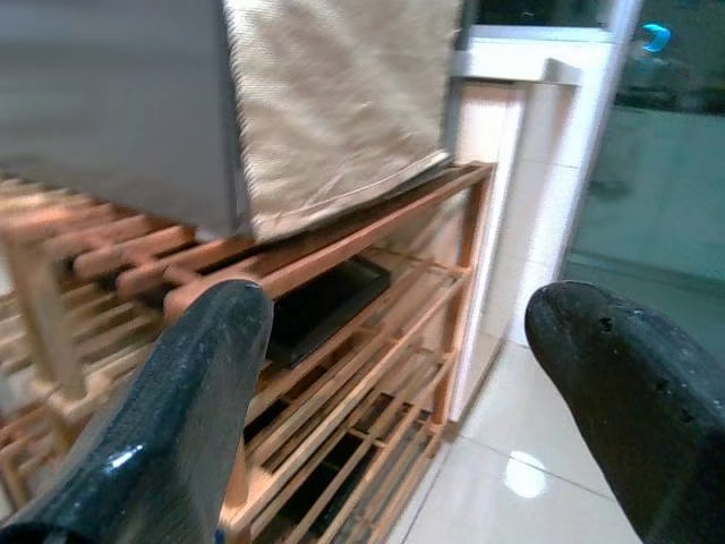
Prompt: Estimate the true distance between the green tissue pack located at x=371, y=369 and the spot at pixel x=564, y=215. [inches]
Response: not found

